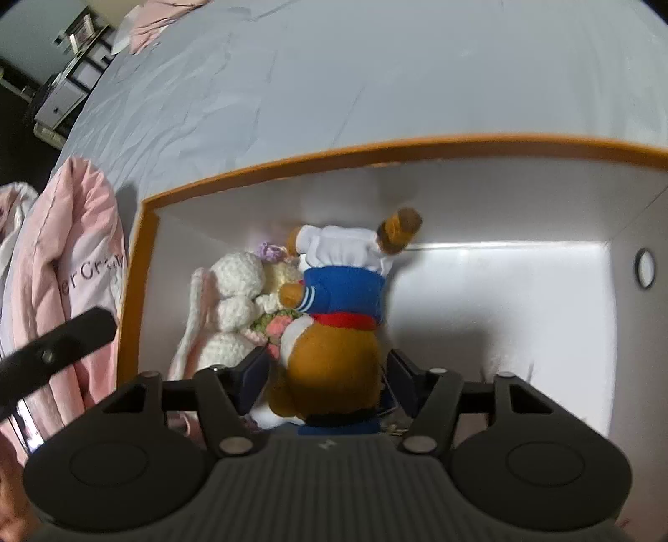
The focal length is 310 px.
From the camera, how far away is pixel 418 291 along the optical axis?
7.98 inches

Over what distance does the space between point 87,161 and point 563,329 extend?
50.6 centimetres

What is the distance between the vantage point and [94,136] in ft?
1.777

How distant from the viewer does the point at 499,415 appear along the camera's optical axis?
62 mm

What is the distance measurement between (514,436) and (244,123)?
36.7 cm

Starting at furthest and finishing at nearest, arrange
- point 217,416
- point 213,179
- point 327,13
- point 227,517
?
1. point 327,13
2. point 213,179
3. point 217,416
4. point 227,517

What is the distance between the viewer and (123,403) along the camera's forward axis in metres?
0.068

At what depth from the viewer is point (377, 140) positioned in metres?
0.252

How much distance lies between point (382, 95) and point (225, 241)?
0.664 feet

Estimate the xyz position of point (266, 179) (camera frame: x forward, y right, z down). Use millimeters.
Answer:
(137, -26, -46)

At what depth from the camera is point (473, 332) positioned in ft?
0.600

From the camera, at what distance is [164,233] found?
17.4 cm

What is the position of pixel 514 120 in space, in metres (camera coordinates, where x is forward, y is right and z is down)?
(0.208, 0.166, -0.138)

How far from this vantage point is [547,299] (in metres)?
0.167

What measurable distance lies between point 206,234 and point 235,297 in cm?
5.8

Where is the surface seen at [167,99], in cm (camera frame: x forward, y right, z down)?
(42.3, -26.7, -31.1)

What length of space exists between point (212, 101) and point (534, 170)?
406 mm

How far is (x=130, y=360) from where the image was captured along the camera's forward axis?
0.150m

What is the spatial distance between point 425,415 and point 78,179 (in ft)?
1.376

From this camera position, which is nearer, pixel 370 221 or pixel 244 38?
pixel 370 221

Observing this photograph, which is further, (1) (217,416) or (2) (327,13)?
(2) (327,13)

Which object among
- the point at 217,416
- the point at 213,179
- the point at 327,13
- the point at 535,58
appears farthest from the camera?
the point at 327,13

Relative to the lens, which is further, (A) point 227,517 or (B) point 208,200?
(B) point 208,200
